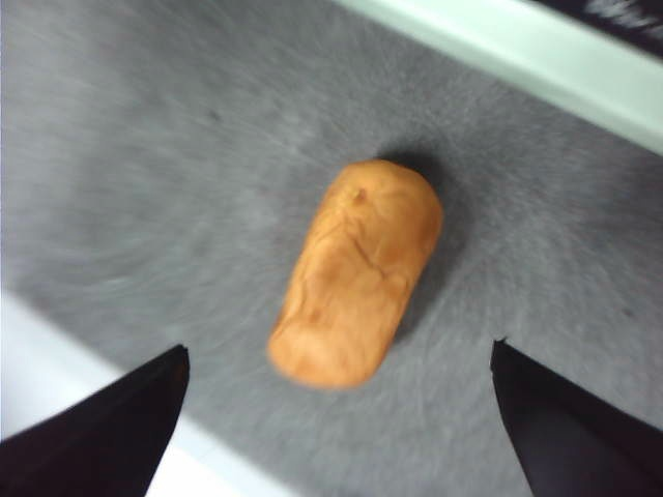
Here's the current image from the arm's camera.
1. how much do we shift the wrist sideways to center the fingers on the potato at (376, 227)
1.2 cm to the right
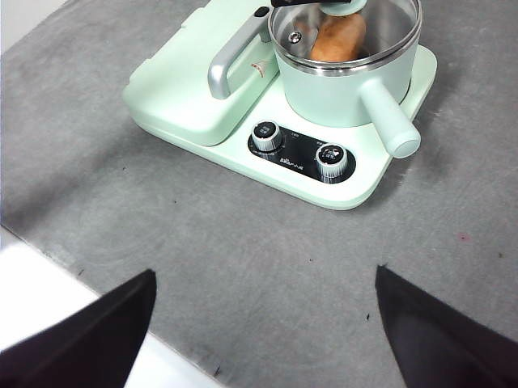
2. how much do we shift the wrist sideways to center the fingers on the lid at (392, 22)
14.0 cm to the right
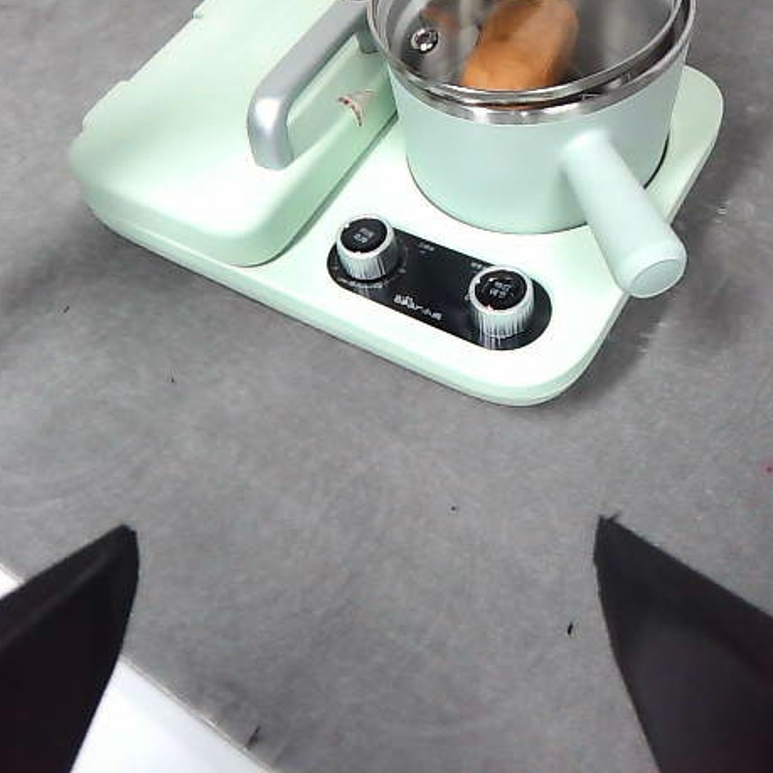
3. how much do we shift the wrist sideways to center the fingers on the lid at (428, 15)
3.3 cm to the right
